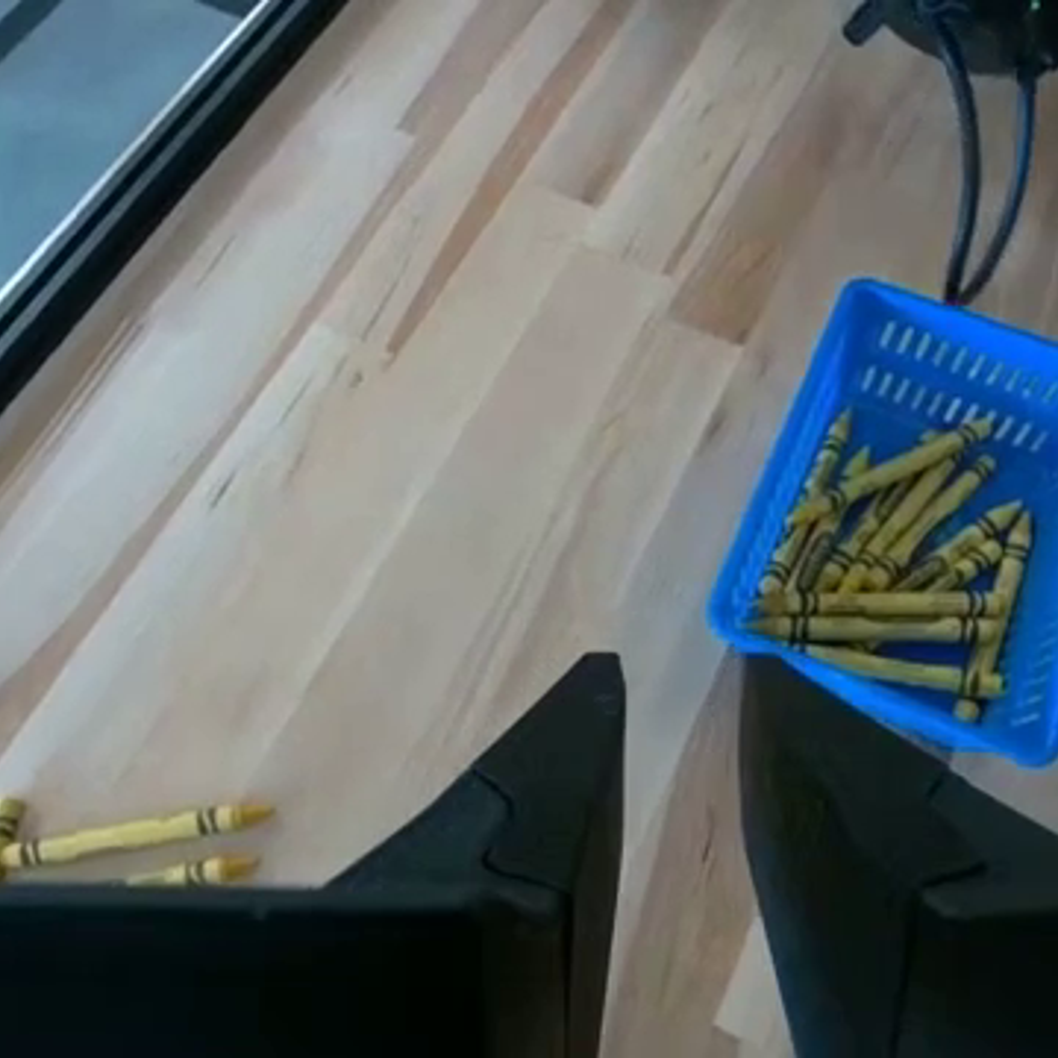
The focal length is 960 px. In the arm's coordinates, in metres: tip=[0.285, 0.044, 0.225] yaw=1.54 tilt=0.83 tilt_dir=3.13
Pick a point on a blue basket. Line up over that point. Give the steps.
Blue basket: pixel (924, 365)
Going straight down, the gripper lands at: (648, 918)
Gap right in the image ≈ 0.110 m
Gap up in the image ≈ 0.194 m
Image right, in the arm's axes = (cos(yaw), sin(yaw)) = (cos(1.54), sin(1.54)) = (0.031, 1.000)
Image up, in the arm's axes = (-sin(yaw), cos(yaw)) = (-1.000, 0.031)
Move = gap right × image right + gap up × image up = 0.110 × (0.031, 1.000) + 0.194 × (-1.000, 0.031) = (-0.191, 0.116) m
New position = tip + move = (0.285, 0.044) + (-0.191, 0.116) = (0.094, 0.160) m
Length of the move = √((-0.191)² + 0.116²) = 0.223 m
Already lined up (within 0.02 m)? 0.223 ≥ 0.02, so no
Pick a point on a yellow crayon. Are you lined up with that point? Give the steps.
Yellow crayon: pixel (224, 818)
Going straight down, the gripper lands at: (648, 918)
Gap right in the image ≈ -0.147 m
Gap up in the image ≈ 0.031 m
Image right, in the arm's axes = (cos(yaw), sin(yaw)) = (cos(1.54), sin(1.54)) = (0.031, 1.000)
Image up, in the arm's axes = (-sin(yaw), cos(yaw)) = (-1.000, 0.031)
Move = gap right × image right + gap up × image up = -0.147 × (0.031, 1.000) + 0.031 × (-1.000, 0.031) = (-0.036, -0.146) m
New position = tip + move = (0.285, 0.044) + (-0.036, -0.146) = (0.249, -0.102) m
Length of the move = √((-0.036)² + (-0.146)²) = 0.150 m
Lined up (within 0.02 m)? 0.150 ≥ 0.02, so no
